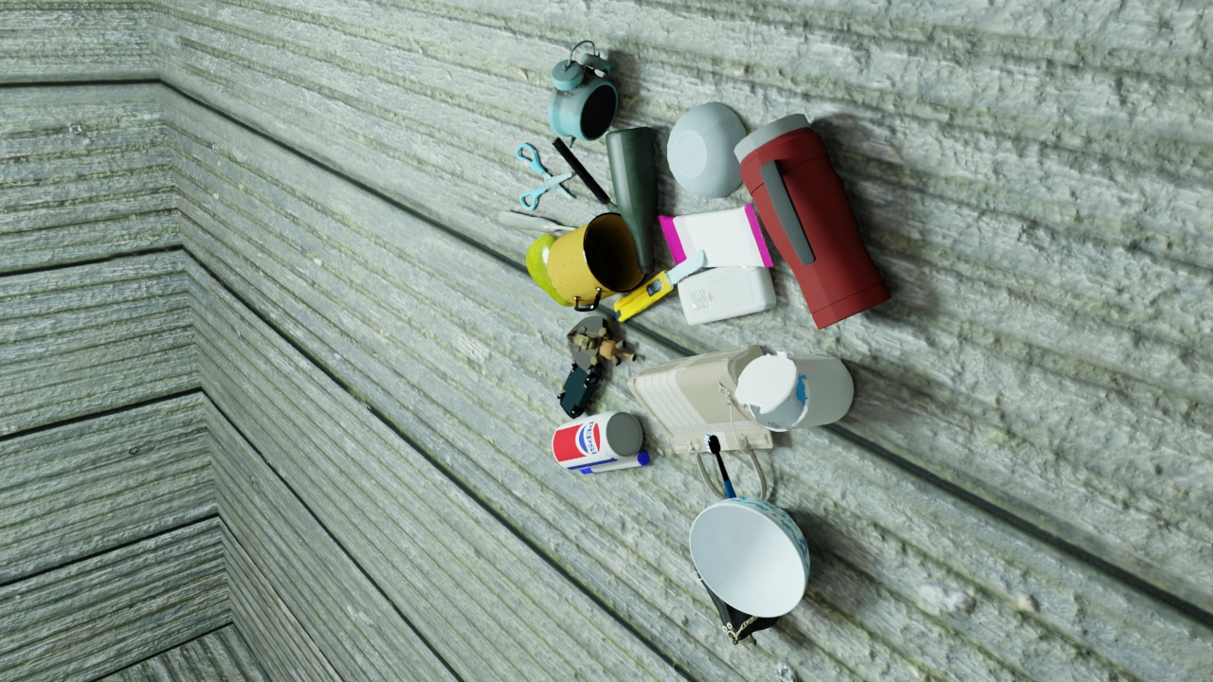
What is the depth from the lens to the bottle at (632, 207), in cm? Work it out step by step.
Edge pixels: (628, 128), (647, 274)
Actual size across the view ~ 17.8 cm
Size in the image = sqrt((647 - 628)**2 + (274 - 128)**2) = 147 px
Focal length ~ 870 px
Depth = focal length * actual size / size in the image = 870 * 17.8 / 147 = 105.3 cm
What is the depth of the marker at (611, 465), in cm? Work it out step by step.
Edge pixels: (581, 473), (650, 456)
Actual size across the view ~ 10.0 cm
Size in the image = sqrt((650 - 581)**2 + (473 - 456)**2) = 71 px
Depth = focal length * actual size / size in the image = 870 * 10.0 / 71 = 122.5 cm
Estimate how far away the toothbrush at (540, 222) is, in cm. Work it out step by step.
Edge pixels: (497, 214), (572, 231)
Actual size across the view ~ 10.9 cm
Size in the image = sqrt((572 - 497)**2 + (231 - 214)**2) = 77 px
Depth = focal length * actual size / size in the image = 870 * 10.9 / 77 = 123.2 cm
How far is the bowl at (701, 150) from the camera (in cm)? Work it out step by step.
Edge pixels: (707, 102), (707, 199)
Actual size across the view ~ 10.7 cm
Size in the image = 199 - 102 = 97 px
Depth = focal length * actual size / size in the image = 870 * 10.7 / 97 = 96.0 cm
